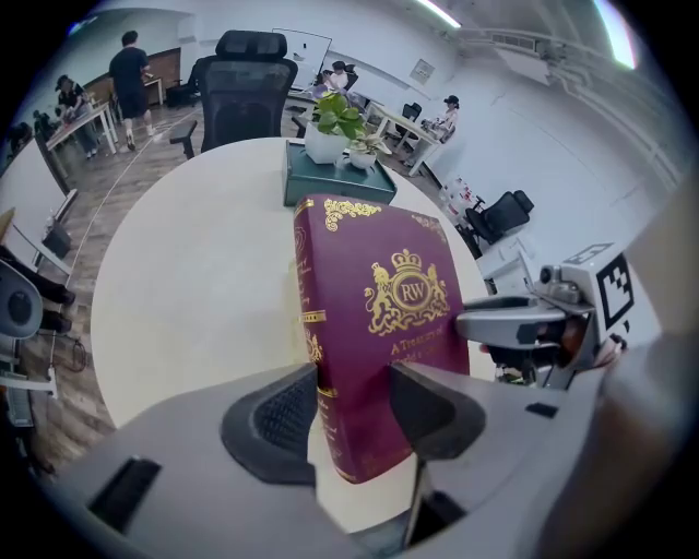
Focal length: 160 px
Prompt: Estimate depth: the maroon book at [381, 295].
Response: 107 mm, roughly.

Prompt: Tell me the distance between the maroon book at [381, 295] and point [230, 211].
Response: Close to 325 mm.

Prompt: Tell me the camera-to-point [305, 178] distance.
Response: About 265 mm.

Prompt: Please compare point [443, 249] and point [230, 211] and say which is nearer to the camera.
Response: Point [443, 249] is nearer the lens.

